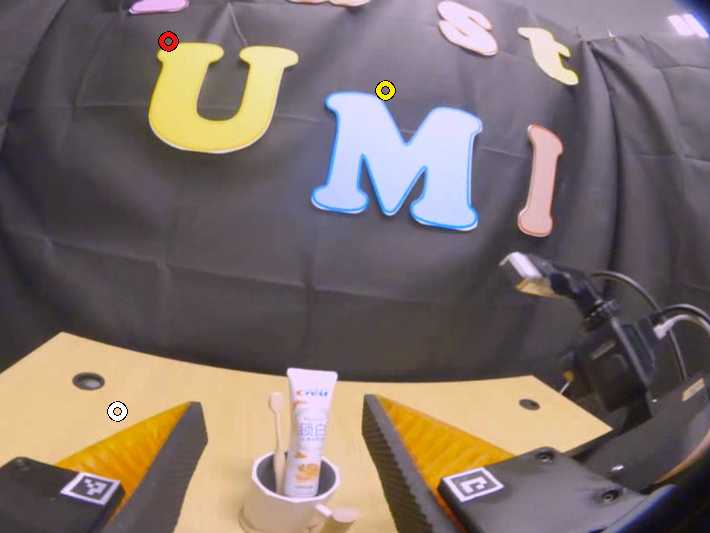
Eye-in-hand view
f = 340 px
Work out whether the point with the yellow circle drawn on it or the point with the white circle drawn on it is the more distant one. the point with the yellow circle drawn on it
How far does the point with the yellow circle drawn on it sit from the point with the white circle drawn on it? about 100.8 centimetres
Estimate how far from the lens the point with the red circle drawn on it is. about 60.9 centimetres
